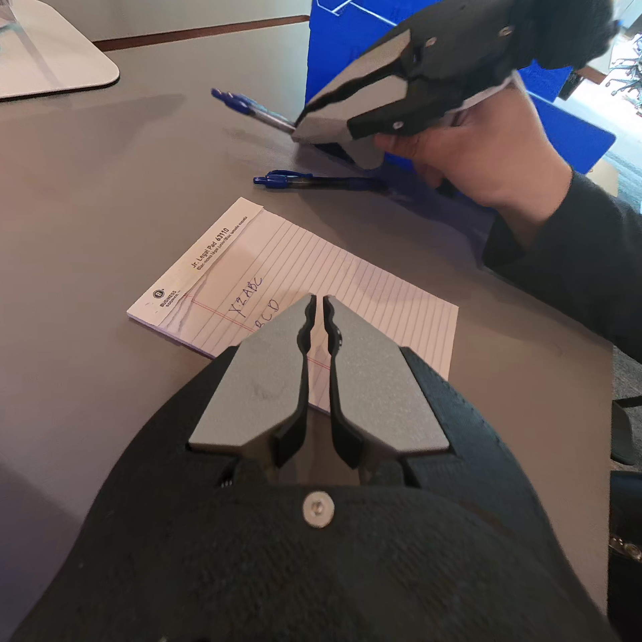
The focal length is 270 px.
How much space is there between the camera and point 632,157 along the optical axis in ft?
9.508

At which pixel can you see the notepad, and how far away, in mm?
(347, 278), 214 mm

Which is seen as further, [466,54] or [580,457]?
[580,457]

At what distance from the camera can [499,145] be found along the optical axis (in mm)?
189

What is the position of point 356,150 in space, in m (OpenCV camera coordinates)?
(0.030, -0.141, 0.223)

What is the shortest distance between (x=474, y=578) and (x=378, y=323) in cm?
16.5

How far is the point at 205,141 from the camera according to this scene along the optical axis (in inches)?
9.89

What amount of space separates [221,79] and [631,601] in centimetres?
60.2

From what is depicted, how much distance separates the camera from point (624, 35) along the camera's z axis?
12.858ft

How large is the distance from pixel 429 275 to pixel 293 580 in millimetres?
236

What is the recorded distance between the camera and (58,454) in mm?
125

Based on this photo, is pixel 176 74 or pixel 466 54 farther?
pixel 176 74

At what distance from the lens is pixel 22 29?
0.256 m

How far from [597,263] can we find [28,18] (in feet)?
1.891

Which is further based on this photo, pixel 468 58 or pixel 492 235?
pixel 492 235

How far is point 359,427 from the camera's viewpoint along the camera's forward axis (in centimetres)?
6.8

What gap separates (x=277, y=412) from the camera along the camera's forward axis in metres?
0.072

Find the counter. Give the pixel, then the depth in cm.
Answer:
[104, 208], 19.2 cm

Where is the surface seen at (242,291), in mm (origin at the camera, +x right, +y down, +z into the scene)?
(-54, -21, 187)
